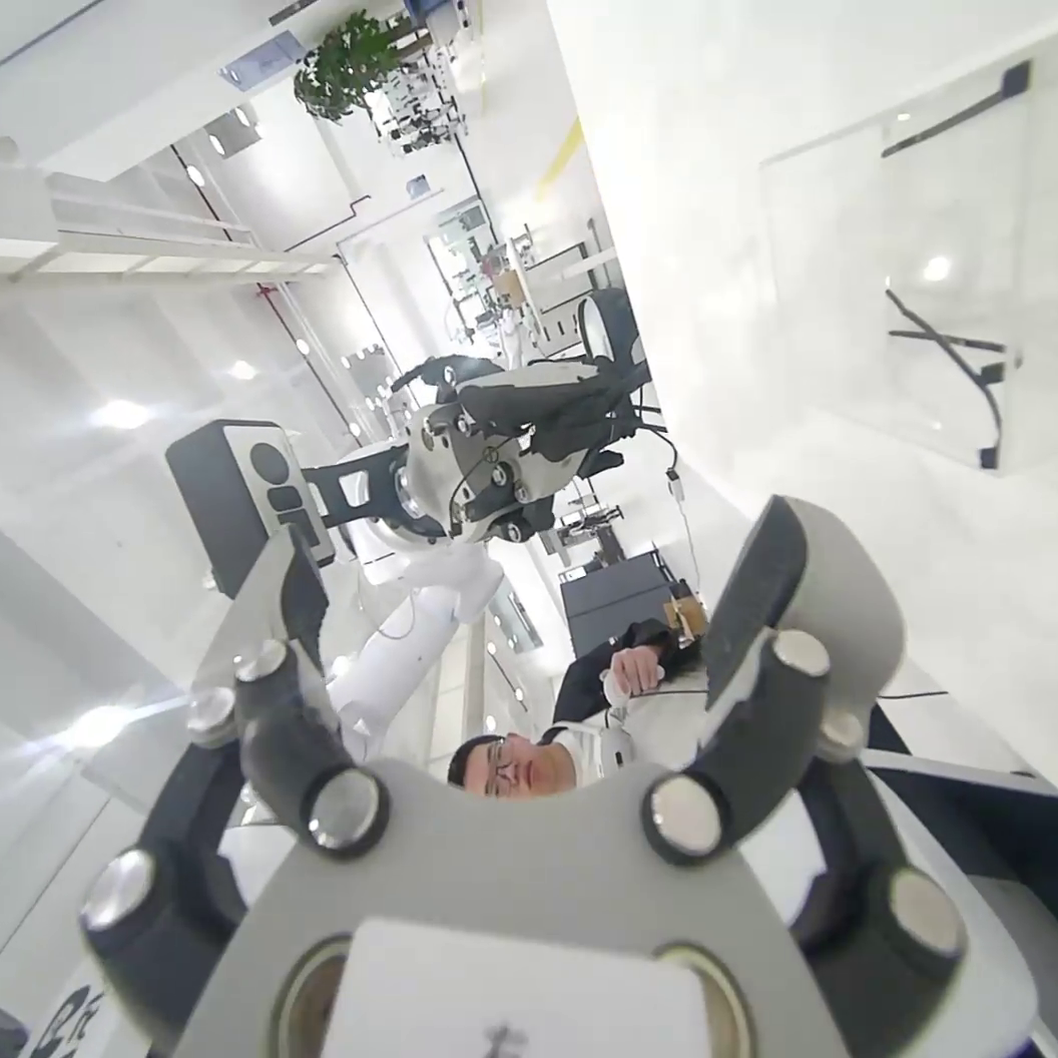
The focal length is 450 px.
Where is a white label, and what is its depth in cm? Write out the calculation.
Location: (421, 990)
Edges: (341, 988), (700, 988)
Size in pixels = 700 - 341 = 359 px
Physical size ≈ 3.6 cm
Distance = focal length × physical size / size in pixels = 450 × 3.6 / 359 = 4.5 cm
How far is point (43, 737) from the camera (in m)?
3.10
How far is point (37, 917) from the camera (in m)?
2.78
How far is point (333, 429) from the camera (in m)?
6.14
